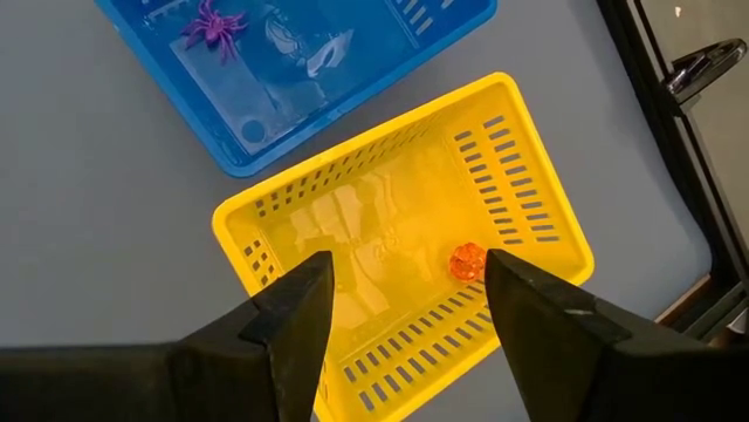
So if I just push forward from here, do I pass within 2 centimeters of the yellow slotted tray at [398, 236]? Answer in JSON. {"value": false}
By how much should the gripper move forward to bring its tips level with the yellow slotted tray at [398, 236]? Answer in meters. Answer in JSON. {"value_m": 0.107}
